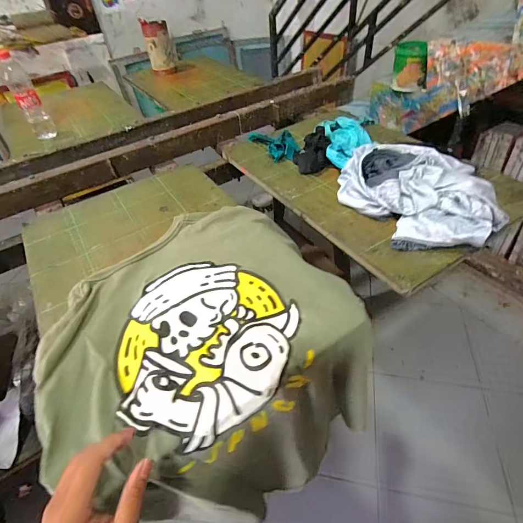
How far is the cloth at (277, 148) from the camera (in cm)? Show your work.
Endpoints: (256, 131), (291, 161)
Actual size ≈ 11.8 cm
Apparent size = sqrt((291 - 256)^2 + (161 - 131)^2) = 46 px
Focal length ≈ 330 px
Depth = focal length * actual size / apparent size = 330 * 11.8 / 46 = 84.7 cm
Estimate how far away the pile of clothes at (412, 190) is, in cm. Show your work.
Endpoints: (337, 198), (497, 198)
Actual size ≈ 30.1 cm
Apparent size = 497 - 337 = 160 px
Depth = focal length * actual size / apparent size = 330 * 30.1 / 160 = 62.1 cm
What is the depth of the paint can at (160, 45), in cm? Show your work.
Endpoints: (152, 20), (166, 73)
Actual size ≈ 23.3 cm
Apparent size = sqrt((166 - 152)^2 + (73 - 20)^2) = 55 px
Depth = focal length * actual size / apparent size = 330 * 23.3 / 55 = 139.8 cm
